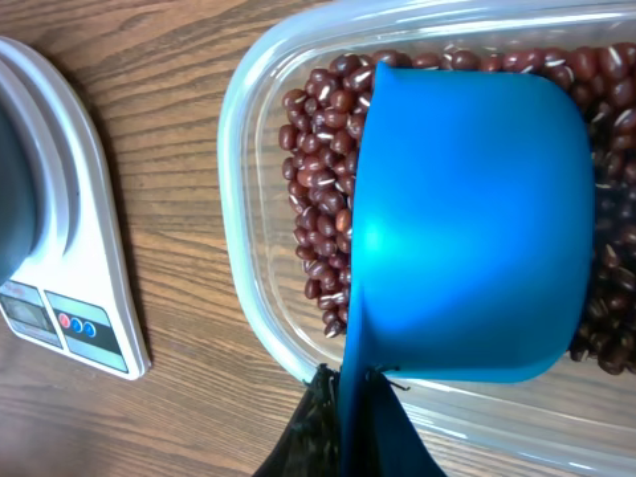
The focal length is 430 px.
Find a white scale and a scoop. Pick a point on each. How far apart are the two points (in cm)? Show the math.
White scale: at (65, 304), depth ≈ 29.3 cm
Scoop: at (475, 199), depth ≈ 9.1 cm
Gap in the image plane ≈ 23.4 cm
Depth gap = 29.3 − 9.1 = 20.2 cm
Straight-line distance = √(gap in the image plane² + depth gap²) = √(23.4² + 20.2²) = 30.9 cm
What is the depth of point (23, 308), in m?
0.324
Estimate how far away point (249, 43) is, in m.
0.198
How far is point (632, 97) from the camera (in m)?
0.104
